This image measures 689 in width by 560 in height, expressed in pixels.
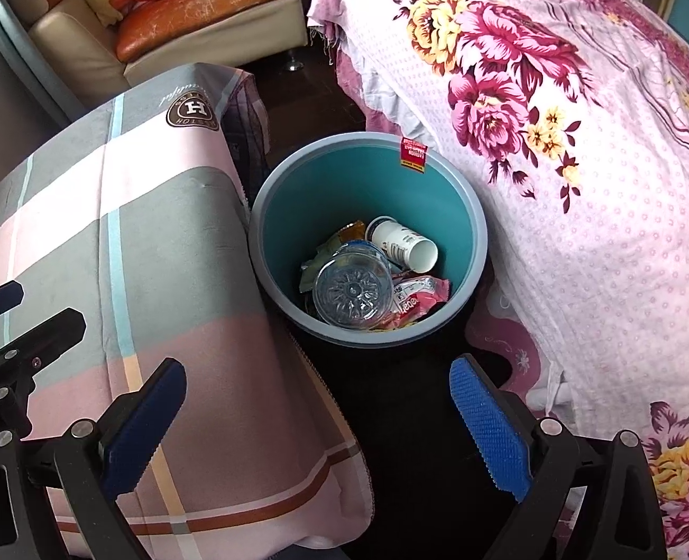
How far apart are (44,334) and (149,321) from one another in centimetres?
12.8

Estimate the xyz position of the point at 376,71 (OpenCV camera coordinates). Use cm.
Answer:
(6.2, -36.0, 48.0)

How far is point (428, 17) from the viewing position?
301mm

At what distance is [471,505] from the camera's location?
1.475ft

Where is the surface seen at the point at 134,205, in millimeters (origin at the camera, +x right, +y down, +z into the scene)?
(-208, -74, 268)

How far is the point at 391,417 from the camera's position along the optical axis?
0.51 m

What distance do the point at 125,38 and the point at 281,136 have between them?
679 mm

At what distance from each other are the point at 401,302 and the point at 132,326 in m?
0.25

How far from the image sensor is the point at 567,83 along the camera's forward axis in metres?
0.21

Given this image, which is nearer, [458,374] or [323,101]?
[458,374]

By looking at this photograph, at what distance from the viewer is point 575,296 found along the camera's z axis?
0.27 m

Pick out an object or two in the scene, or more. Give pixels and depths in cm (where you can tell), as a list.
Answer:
- floral pink bedspread [615, 192]
- pink wrapper [422, 300]: 30.3 cm
- round teal bin [475, 242]: 30.2 cm
- clear plastic bottle [351, 291]
- white paper cup [406, 242]: 38.3 cm

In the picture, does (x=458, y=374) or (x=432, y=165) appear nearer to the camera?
(x=458, y=374)

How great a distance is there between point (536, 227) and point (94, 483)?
1.199 feet

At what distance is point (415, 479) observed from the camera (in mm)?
470

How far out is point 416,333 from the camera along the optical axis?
10.51 inches

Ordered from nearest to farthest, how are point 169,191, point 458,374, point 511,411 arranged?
point 511,411 < point 458,374 < point 169,191

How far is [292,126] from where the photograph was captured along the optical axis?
3.254 ft
